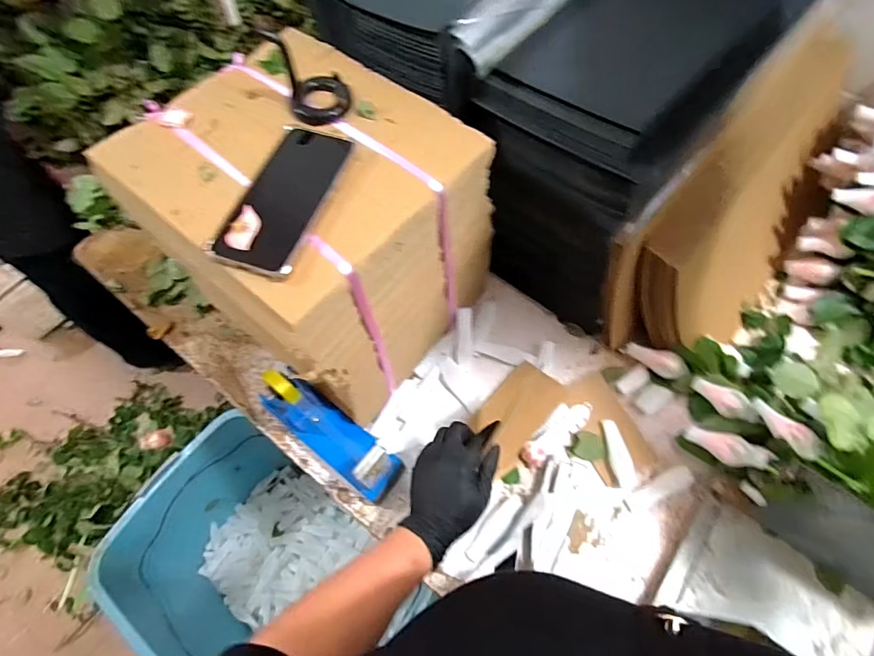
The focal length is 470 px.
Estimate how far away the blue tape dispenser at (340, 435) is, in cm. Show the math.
Opposite edges: (263, 376), (393, 485)
Actual size ≈ 20.4 cm
Apparent size = √((393 − 263)² + (485 − 376)²) = 170 px
Depth = focal length × actual size ÷ apparent size = 470 × 20.4 ÷ 170 = 56.4 cm
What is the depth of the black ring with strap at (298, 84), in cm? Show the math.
Opposite edges: (257, 33), (352, 98)
Actual size ≈ 11.6 cm
Apparent size = √((352 − 257)² + (98 − 33)²) = 115 px
Depth = focal length × actual size ÷ apparent size = 470 × 11.6 ÷ 115 = 47.4 cm
